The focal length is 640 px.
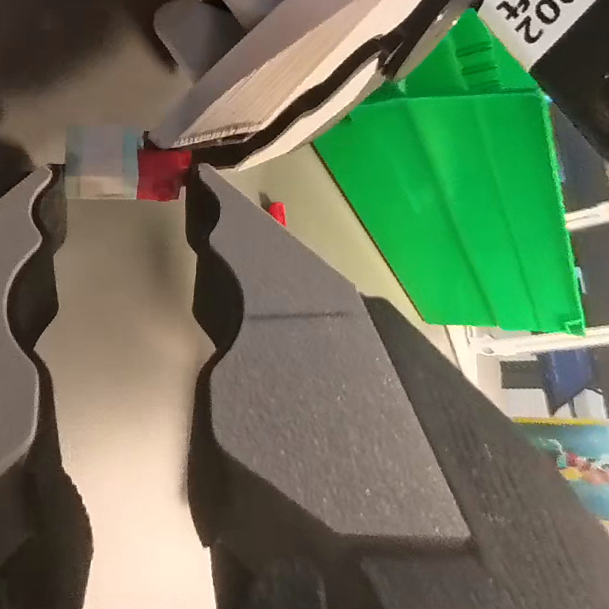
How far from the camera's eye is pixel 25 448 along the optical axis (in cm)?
6.8

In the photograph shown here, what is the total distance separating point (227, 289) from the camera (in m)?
0.100

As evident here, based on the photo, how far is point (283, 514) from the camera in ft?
0.233

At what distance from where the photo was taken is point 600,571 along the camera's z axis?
74 millimetres

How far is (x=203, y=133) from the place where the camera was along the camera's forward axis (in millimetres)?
141

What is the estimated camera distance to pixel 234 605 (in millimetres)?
200

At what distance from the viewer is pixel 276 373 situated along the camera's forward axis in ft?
0.280
